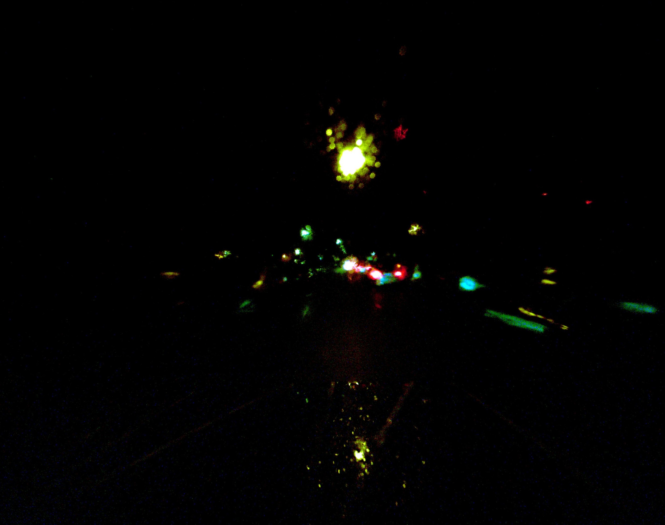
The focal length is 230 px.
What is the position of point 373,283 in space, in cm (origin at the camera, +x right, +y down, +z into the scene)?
(269, 128, 1598)

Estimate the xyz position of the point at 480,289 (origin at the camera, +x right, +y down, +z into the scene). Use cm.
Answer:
(610, 103, 972)

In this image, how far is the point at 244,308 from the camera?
630 cm

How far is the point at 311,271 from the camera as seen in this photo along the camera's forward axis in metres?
18.6

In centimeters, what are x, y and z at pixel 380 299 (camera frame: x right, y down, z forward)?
(193, 142, 961)

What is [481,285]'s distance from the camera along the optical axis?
9.68 m

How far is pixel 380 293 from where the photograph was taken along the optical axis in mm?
11190

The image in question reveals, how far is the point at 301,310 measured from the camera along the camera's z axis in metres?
8.29

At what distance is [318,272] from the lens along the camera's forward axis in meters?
31.0

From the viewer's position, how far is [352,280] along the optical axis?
1879 centimetres

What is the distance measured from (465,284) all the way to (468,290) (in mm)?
274

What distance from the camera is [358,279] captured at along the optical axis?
19515mm

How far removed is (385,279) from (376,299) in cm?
339

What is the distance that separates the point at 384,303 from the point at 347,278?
1306cm

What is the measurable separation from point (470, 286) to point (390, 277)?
4091mm

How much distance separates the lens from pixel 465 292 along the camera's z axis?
10175mm
